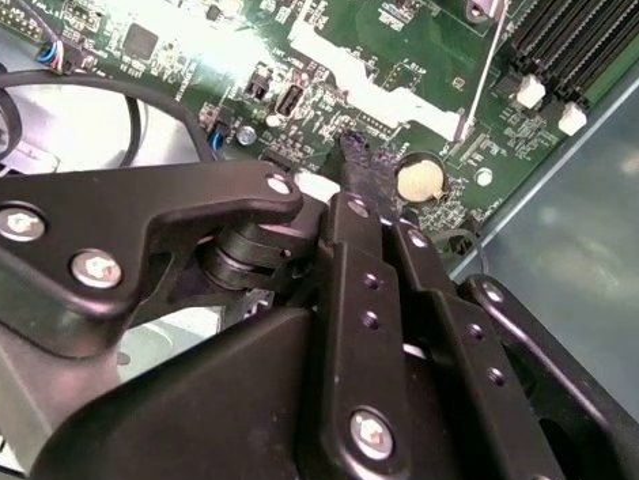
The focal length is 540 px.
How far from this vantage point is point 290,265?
11.7 cm

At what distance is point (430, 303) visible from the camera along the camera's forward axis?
0.102m

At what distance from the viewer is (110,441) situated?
0.180 ft

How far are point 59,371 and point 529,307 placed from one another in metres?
0.171

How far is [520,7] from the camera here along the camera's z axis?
0.188m

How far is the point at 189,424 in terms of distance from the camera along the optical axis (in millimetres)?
61

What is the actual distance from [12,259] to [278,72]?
0.155m

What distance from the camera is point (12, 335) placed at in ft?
0.223

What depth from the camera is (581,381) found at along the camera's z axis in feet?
0.342

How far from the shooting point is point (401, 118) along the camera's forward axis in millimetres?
158

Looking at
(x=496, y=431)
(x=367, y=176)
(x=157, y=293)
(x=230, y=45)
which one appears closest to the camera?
(x=496, y=431)

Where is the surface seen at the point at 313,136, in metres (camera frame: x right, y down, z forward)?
(-0.002, -0.042, 0.219)

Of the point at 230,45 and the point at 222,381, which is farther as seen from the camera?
the point at 230,45

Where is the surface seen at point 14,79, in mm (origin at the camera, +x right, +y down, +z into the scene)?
(-111, -58, 190)

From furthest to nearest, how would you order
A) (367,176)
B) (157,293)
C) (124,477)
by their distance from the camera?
(367,176)
(157,293)
(124,477)

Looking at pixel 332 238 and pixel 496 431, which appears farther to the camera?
pixel 332 238

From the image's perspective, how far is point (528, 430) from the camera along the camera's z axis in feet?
0.254

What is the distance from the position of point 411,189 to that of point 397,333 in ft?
0.487

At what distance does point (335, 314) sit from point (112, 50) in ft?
0.540

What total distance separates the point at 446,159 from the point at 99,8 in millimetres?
146

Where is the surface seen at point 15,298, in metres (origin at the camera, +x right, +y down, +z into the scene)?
(-0.037, 0.007, 0.065)

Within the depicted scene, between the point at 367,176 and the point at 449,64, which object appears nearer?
the point at 367,176

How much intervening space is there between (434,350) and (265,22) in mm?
144
